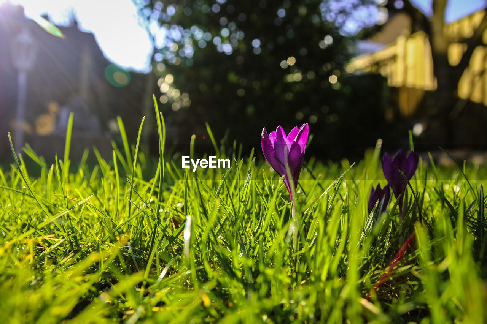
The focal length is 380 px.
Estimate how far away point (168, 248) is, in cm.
33.1
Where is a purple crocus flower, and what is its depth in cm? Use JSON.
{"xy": [286, 152], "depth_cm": 28.3}
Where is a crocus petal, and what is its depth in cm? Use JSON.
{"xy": [270, 152], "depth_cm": 30.7}
